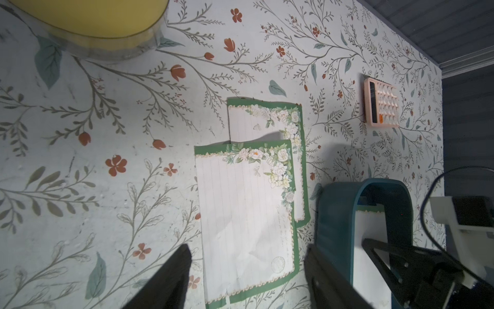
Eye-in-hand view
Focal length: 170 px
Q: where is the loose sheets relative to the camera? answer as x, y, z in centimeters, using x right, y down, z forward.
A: (-0.1, 6.9, 21.2)
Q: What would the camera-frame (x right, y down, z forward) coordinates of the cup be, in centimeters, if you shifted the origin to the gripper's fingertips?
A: (-9.1, -12.6, 0.8)
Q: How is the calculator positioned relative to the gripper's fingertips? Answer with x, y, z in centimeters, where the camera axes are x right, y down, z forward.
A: (26.7, -14.2, 24.8)
